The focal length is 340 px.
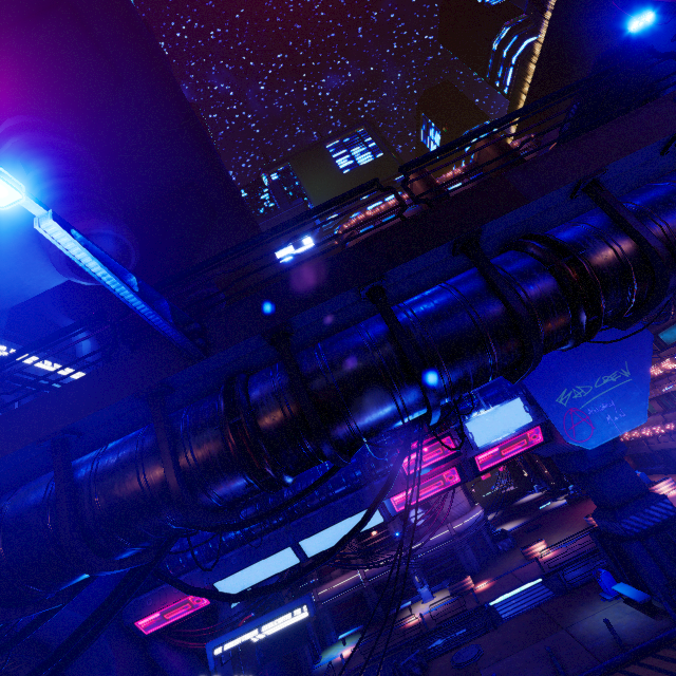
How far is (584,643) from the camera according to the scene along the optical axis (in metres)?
16.2

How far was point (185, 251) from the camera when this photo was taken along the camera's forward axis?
198 feet

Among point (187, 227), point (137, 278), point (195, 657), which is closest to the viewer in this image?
point (137, 278)

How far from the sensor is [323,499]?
61.6ft

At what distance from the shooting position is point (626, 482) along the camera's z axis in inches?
731

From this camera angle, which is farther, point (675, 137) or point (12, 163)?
point (12, 163)

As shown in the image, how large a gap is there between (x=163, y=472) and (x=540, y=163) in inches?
273

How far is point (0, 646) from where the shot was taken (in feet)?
18.0

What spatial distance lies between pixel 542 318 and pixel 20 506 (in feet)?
25.3

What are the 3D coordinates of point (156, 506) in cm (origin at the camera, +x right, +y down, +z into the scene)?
(-244, 227, 456)

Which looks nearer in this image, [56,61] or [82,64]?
[56,61]

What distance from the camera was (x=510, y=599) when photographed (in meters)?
24.5

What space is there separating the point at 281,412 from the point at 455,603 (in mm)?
32932

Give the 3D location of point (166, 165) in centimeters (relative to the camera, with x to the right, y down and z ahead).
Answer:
(-2826, -2844, 5566)

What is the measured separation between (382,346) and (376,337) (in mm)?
180

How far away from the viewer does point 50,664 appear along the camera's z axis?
5.66 metres

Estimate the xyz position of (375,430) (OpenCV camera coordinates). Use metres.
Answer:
(0.54, 1.32, 4.83)

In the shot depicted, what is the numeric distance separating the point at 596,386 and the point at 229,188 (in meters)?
67.5

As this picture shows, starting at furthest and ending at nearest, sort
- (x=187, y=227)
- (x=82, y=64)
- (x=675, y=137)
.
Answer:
1. (x=187, y=227)
2. (x=82, y=64)
3. (x=675, y=137)

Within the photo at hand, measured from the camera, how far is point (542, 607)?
21.0m

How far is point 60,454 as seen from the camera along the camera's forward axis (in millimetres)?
4695

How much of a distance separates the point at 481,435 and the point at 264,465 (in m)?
16.2

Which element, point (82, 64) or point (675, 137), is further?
point (82, 64)
